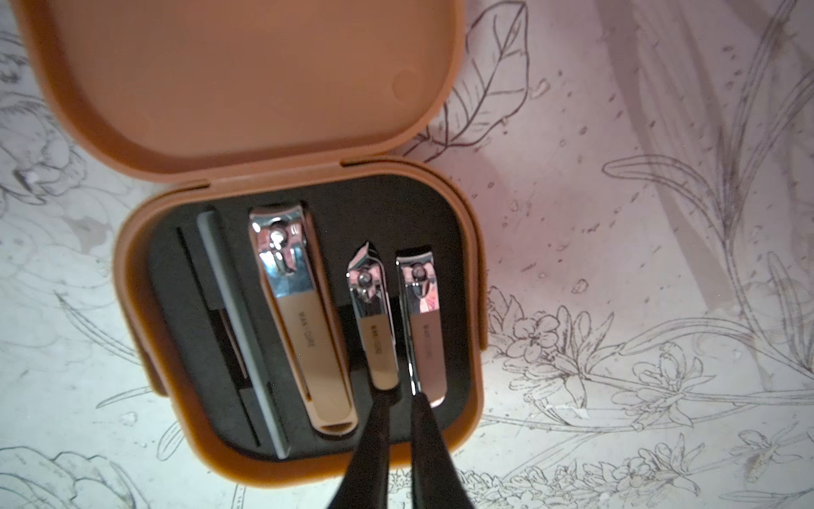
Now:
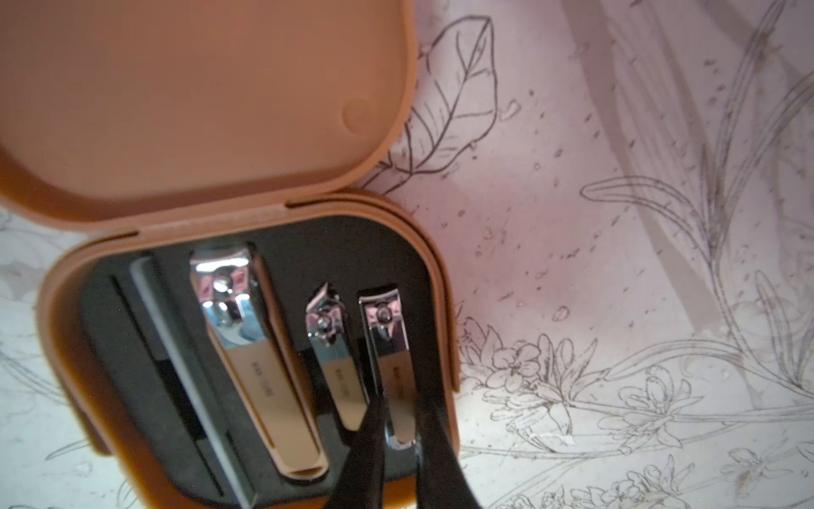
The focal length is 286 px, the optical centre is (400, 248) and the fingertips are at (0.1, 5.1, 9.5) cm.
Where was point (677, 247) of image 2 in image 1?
[692, 225]
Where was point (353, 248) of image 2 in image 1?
[395, 208]
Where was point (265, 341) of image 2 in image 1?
[312, 292]
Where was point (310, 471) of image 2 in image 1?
[340, 426]
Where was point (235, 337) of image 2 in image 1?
[286, 287]
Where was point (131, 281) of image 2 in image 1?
[197, 231]
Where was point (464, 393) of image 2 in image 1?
[485, 361]
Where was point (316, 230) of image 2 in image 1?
[363, 188]
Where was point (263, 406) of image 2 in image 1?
[303, 357]
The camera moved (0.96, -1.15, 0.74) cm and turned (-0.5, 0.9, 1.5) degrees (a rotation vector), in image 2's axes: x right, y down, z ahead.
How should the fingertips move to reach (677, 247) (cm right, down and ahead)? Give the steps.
Same point in image 1: (692, 225)
Lens distortion: small
With the camera's turn undone = (692, 225) rotated by (0.5, -0.9, -1.5) degrees = (682, 215)
Disparity in y = 215 - 247 = -32 px
Pixels from centre = 215 - 248 = -33 px
Depth = (focal length * move down - pixels from centre * move ahead) / disparity = (286 * (-1.15) - (-33) * 0.74) / (-32) = (-328.9 - (-24.42)) / (-32) = -304.48 / (-32) = 9.5 cm
Right of the camera = (x - centre x) * depth / focal length = (677 - 400) * 9.5 / 286 = 9.2 cm
Down from the camera = (y - centre y) * depth / focal length = (247 - 248) * 9.5 / 286 = 0.0 cm
Offset = (right, down, depth) - fingertips = (9.2, 0.0, 9.5) - (0.1, 5.1, 9.5) = (9.1, -5.1, 0.0) cm
Is that point where the fingertips would close? no
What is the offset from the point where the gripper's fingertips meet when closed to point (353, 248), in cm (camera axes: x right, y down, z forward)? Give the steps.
Same point in image 1: (395, 208)
Lens distortion: small
With the camera's turn undone = (395, 208) rotated by (0.5, -0.9, -1.5) degrees = (389, 206)
Disparity in y = 206 - 248 = -42 px
Pixels from centre = 206 - 248 = -42 px
Depth = (focal length * move down - pixels from centre * move ahead) / disparity = (286 * (-1.15) - (-42) * 0.74) / (-42) = (-328.9 - (-31.08)) / (-42) = -297.82 / (-42) = 7.1 cm
Right of the camera = (x - centre x) * depth / focal length = (353 - 400) * 7.1 / 286 = -1.2 cm
Down from the camera = (y - centre y) * depth / focal length = (248 - 248) * 7.1 / 286 = 0.0 cm
Offset = (right, down, depth) - fingertips = (-1.2, 0.0, 7.1) - (0.1, 5.1, 9.5) = (-1.3, -5.1, -2.4) cm
Is that point where the fingertips would close? no
